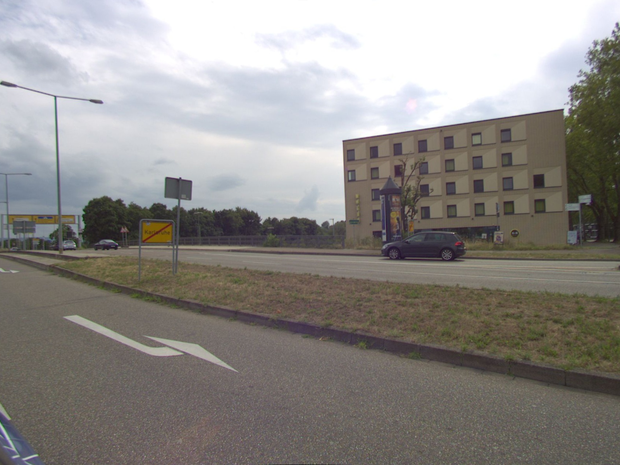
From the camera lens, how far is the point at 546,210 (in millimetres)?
43698

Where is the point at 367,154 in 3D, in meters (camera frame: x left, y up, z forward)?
(-7.67, 10.18, 51.72)

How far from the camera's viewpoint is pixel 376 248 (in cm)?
3004

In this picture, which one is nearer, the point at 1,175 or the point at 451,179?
the point at 451,179

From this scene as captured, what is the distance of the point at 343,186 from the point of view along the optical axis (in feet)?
173

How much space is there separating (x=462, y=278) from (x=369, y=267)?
4.68 m

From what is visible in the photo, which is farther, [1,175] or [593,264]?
[1,175]

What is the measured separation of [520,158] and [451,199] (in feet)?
28.4

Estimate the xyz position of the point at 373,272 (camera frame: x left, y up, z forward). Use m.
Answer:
(-2.16, -1.30, 13.11)

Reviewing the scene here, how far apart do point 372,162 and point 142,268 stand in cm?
4120

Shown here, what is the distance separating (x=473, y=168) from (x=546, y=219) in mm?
9608

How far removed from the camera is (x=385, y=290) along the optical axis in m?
7.73

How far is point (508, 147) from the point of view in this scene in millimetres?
45171

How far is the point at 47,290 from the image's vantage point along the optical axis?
11267 mm

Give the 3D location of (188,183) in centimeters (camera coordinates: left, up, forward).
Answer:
(375, 145, 1183)

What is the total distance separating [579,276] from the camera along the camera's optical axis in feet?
35.9

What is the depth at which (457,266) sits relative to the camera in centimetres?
1572

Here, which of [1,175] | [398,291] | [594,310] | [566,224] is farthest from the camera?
[1,175]

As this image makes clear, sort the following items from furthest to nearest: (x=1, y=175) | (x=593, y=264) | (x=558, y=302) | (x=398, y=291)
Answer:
(x=1, y=175)
(x=593, y=264)
(x=398, y=291)
(x=558, y=302)

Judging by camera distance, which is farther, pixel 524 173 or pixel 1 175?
pixel 1 175

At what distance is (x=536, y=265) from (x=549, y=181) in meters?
33.6

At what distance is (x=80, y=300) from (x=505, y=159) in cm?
4717

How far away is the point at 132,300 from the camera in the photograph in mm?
9174
